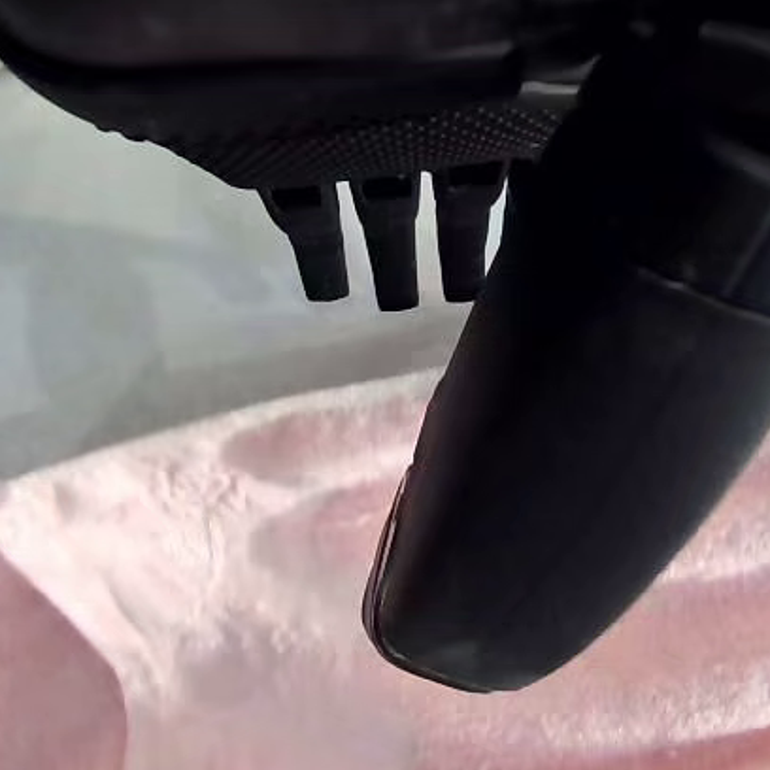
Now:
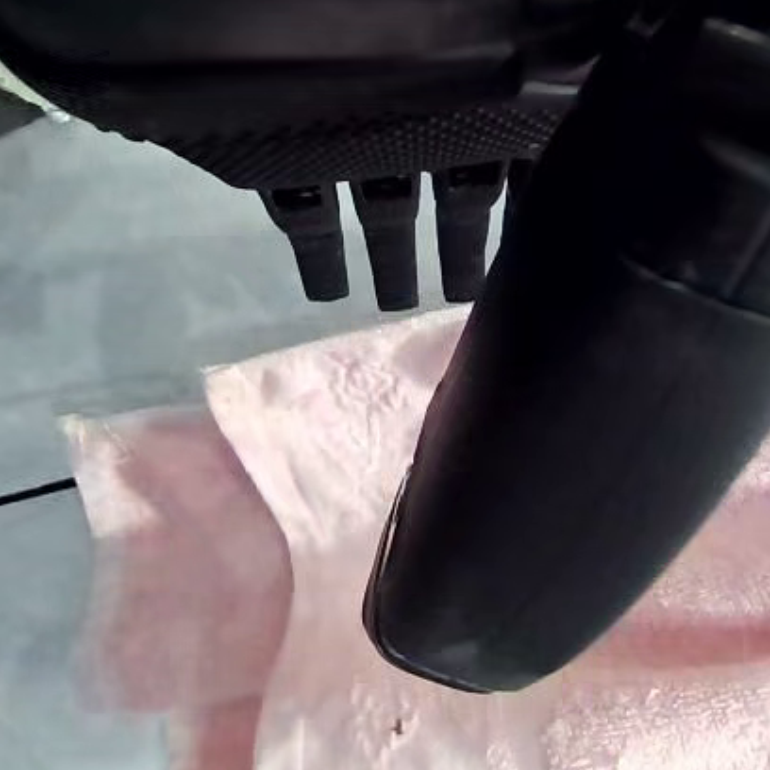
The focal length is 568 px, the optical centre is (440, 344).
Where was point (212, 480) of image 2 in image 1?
[16, 611]
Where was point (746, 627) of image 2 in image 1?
[637, 752]
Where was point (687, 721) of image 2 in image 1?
out of view
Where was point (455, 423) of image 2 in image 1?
on the gripper
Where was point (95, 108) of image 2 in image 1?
on the gripper
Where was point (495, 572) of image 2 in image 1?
on the gripper
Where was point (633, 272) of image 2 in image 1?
on the gripper
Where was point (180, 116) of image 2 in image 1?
on the gripper
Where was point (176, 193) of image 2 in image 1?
out of view
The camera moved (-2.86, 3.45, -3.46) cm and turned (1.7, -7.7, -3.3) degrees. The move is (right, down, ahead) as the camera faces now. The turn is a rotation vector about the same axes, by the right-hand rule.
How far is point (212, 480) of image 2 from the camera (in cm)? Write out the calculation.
Same point in image 1: (16, 611)
Lens distortion: small
Without the rotation = (16, 611) rotated by (-1.7, 7.7, 3.3) degrees = (107, 587)
Parallax in y = 587 − 480 = 107 px
Pixels from centre = 587 − 344 = 243 px
Depth = (focal length × move down − pixels from centre × move ahead) ÷ parallax = (568 × 3.45 − 243 × (-3.46)) ÷ 107 = (1959.6 − (-840.78)) ÷ 107 = 2800.38 ÷ 107 = 26.2 cm
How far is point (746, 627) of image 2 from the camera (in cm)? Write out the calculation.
Same point in image 1: (637, 752)
Lens distortion: small
Without the rotation = (637, 752) rotated by (-1.7, 7.7, 3.3) degrees = (706, 816)
Parallax in y = 816 − 627 = 189 px
Pixels from centre = 816 − 344 = 472 px
Depth = (focal length × move down − pixels from centre × move ahead) ÷ parallax = (568 × 3.45 − 472 × (-3.46)) ÷ 189 = (1959.6 − (-1633.12)) ÷ 189 = 3592.72 ÷ 189 = 19.0 cm
